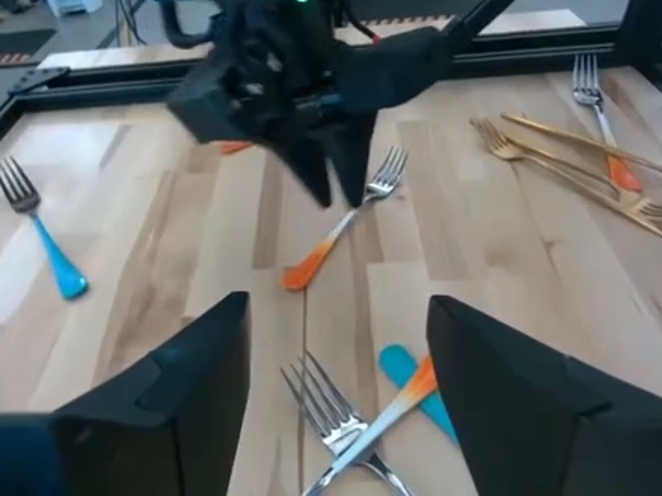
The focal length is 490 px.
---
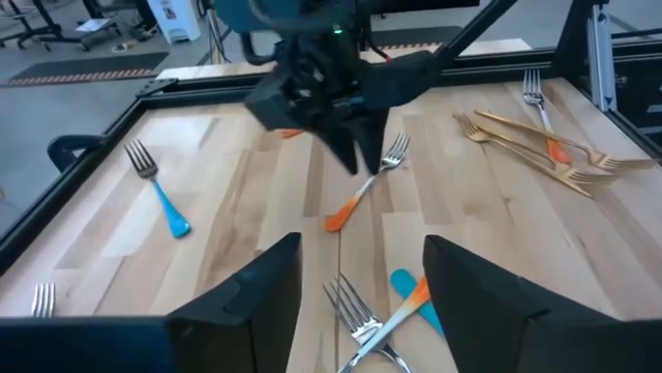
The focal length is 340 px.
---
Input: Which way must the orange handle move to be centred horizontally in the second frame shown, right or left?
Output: Left
